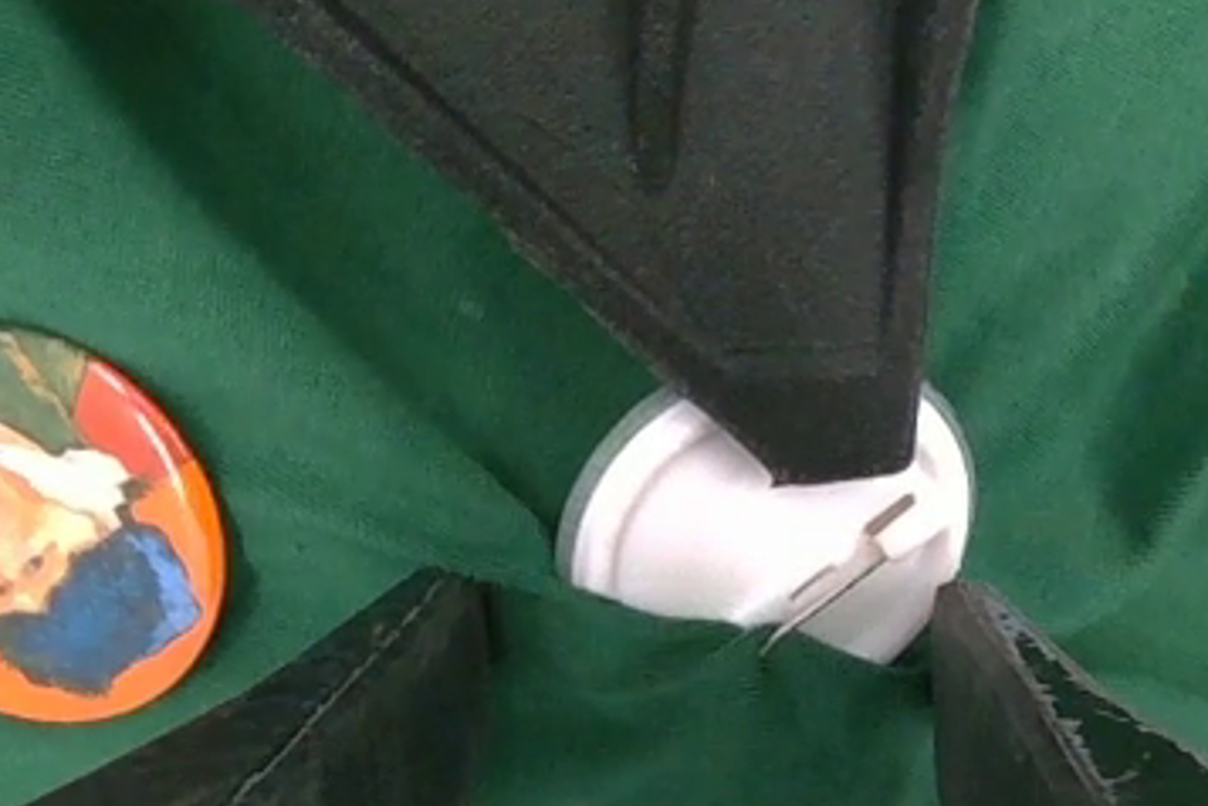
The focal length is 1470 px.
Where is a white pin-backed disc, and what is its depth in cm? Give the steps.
Pixel: (681, 533)
Opposite edges: (590, 459), (967, 540)
Apparent size = √((967 - 590)² + (540 - 459)²) = 386 px
True size ≈ 3.9 cm
Depth = focal length × true size / apparent size = 1470 × 3.9 / 386 = 14.9 cm
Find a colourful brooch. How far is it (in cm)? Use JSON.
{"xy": [21, 523], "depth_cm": 15.2}
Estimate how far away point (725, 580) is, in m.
0.143
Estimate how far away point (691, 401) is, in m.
0.126
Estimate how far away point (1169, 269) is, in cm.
17.8
